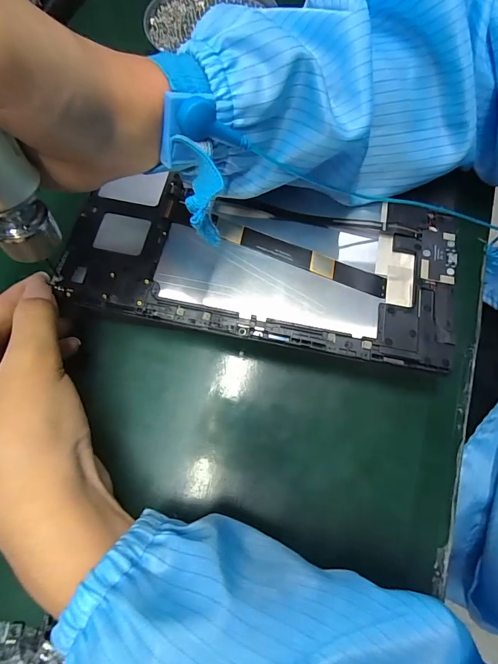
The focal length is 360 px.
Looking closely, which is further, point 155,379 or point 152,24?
point 152,24

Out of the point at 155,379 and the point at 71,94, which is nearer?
the point at 71,94

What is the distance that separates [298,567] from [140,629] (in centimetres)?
6.4

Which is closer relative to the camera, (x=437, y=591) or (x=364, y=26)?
(x=364, y=26)

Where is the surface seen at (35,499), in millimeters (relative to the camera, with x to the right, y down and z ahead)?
(-81, 64, 139)

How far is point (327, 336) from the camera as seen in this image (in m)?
0.212

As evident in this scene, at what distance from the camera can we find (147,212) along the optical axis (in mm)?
241

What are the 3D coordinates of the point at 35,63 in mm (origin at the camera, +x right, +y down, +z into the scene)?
(-62, -78, 106)

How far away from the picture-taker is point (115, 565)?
13.3 cm

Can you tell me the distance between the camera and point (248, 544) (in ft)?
0.523

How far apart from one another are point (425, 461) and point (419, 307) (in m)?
0.093

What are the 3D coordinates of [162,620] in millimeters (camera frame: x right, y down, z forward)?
(-28, 93, 117)

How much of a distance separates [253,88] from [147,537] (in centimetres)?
20.0

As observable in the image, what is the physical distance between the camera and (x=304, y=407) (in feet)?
0.747

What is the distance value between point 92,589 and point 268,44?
0.228 m

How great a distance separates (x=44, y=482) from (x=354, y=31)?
23.9 centimetres

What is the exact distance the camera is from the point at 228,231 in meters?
0.235

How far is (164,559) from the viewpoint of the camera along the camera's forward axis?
0.139 metres

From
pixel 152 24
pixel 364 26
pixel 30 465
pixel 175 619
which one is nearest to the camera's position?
pixel 175 619

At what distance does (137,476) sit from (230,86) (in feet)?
0.659

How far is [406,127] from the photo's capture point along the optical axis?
0.686 feet

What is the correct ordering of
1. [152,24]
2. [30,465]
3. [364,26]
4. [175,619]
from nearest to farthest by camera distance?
[175,619] < [30,465] < [364,26] < [152,24]

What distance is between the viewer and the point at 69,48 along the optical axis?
120 mm
